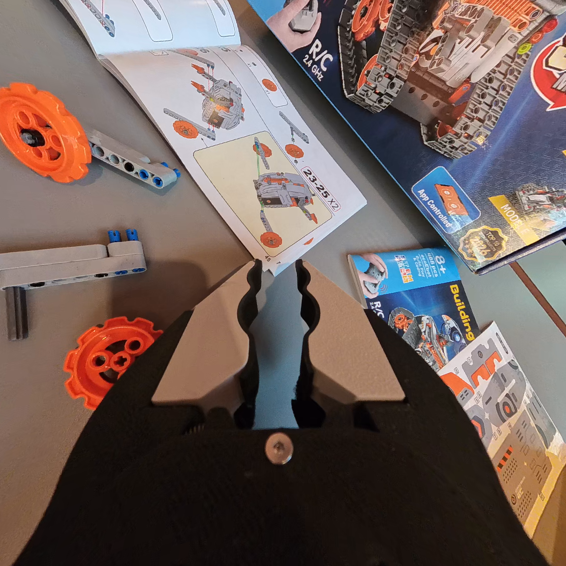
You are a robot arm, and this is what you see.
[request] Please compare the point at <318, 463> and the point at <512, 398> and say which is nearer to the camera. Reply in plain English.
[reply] That's the point at <318, 463>.
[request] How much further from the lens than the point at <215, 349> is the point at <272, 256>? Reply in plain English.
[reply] Depth difference is 3.4 inches.
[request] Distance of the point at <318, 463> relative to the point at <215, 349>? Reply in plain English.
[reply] Approximately 1.7 inches.
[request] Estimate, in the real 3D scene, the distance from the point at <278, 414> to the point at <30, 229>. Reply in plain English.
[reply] It comes to 6.3 inches.
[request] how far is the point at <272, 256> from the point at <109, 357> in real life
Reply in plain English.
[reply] Best guess: 4.1 inches.
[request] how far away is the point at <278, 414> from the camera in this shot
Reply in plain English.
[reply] It's roughly 5.3 inches from the lens.
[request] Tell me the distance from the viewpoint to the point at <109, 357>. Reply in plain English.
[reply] 4.1 inches from the camera.
